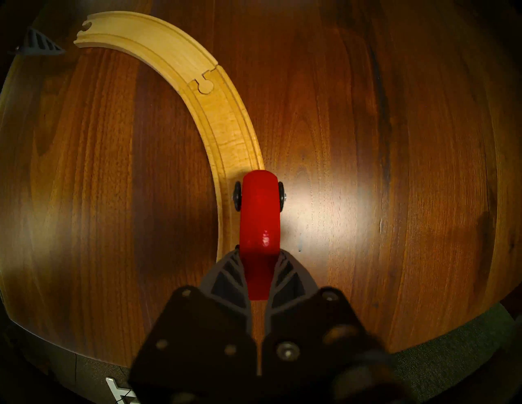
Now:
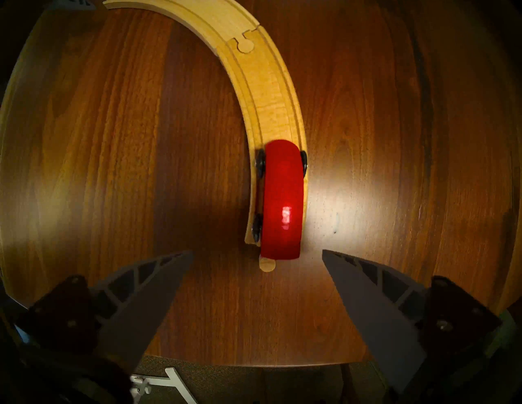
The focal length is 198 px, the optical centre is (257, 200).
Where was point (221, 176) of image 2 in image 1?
[192, 206]
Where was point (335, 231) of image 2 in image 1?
[300, 250]
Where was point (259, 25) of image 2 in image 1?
[217, 65]
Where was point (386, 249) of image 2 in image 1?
[350, 263]
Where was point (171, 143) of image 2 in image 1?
[145, 178]
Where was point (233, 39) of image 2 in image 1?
[194, 81]
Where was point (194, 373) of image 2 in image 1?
hidden
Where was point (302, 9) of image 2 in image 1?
[260, 40]
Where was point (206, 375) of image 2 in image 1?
hidden
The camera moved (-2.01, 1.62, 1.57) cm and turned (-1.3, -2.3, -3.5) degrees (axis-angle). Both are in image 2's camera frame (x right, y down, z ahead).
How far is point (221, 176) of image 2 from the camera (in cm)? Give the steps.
Same point in image 1: (192, 206)
Lens distortion: small
With the camera's turn undone = (192, 206) rotated by (1.3, 2.3, 3.5) degrees = (201, 198)
Shift in y = 198 − 176 = 22 px
Pixels from centre = 198 − 200 = -2 px
Depth = (focal length × move down − pixels from centre × move ahead) ÷ shift = (198 × 1.62 − (-2) × 1.57) ÷ 22 = (320.76 − (-3.14)) ÷ 22 = 323.9 ÷ 22 = 14.7 cm
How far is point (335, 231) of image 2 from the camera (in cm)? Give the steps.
Same point in image 1: (300, 250)
Lens distortion: small
With the camera's turn undone = (300, 250) rotated by (1.3, 2.3, 3.5) degrees = (305, 248)
Shift in x = 305 − 335 = -30 px
Pixels from centre = 305 − 257 = 48 px
Depth = (focal length × move right − pixels from centre × move ahead) ÷ shift = (198 × (-2.01) − 48 × 1.57) ÷ (-30) = (-397.98 − 75.36) ÷ (-30) = -473.34 ÷ (-30) = 15.8 cm
